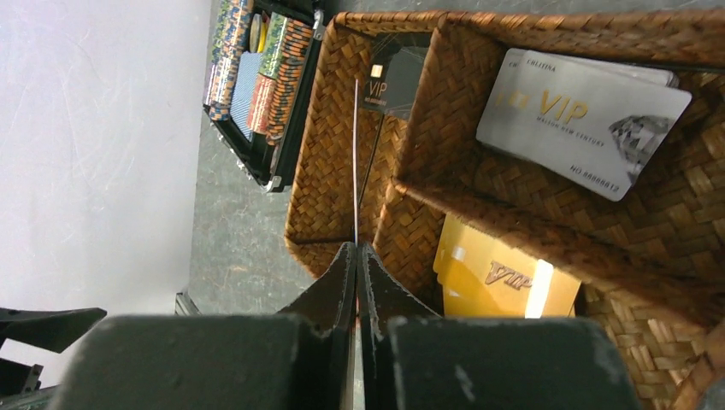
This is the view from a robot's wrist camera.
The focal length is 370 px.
Q1. longest dimension the white VIP card at 582,119
Tell me briefly.
A1. around 9.2cm

Q2. Not the length, the width: how wide is the white VIP card at 582,119? Tell me briefly.
A2. About 5.5cm, judging by the image.

